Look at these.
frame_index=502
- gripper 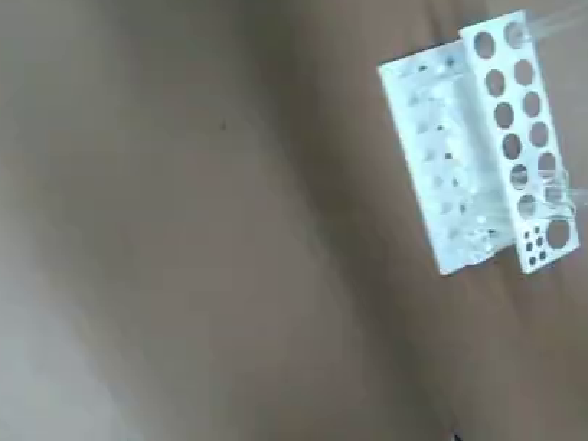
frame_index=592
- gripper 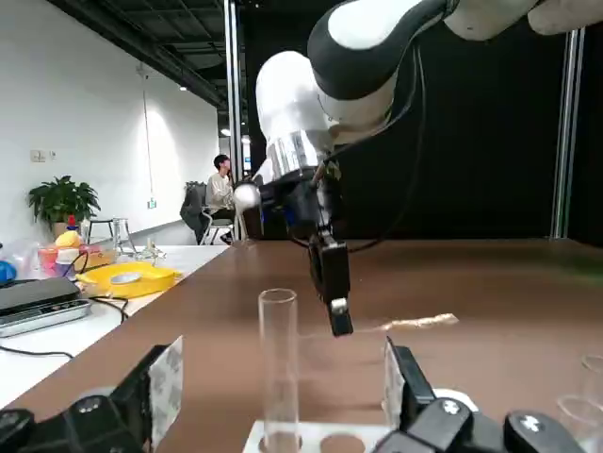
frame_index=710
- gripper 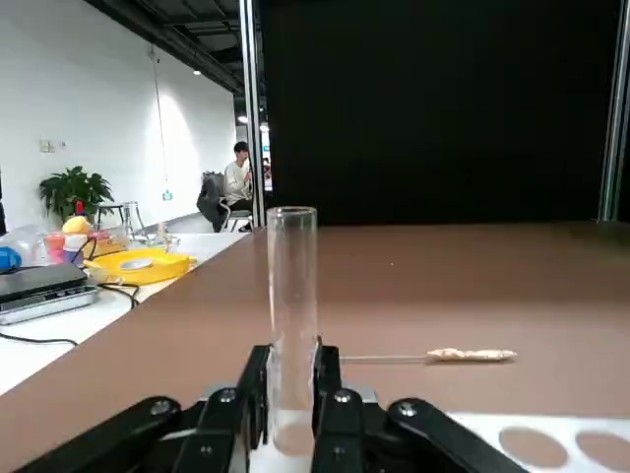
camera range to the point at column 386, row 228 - 127.2 centimeters.
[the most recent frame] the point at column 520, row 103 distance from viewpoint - 119.6 centimeters.
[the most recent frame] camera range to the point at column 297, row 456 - 14.5 centimeters.
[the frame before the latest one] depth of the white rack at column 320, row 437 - 19.8 centimeters.
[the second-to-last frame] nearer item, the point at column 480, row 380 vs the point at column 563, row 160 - The point at column 480, row 380.
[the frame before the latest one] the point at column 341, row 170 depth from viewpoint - 134.0 centimeters.
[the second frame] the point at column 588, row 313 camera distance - 60.0 centimeters.
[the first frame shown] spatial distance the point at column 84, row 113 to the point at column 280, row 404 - 30.6 centimeters.
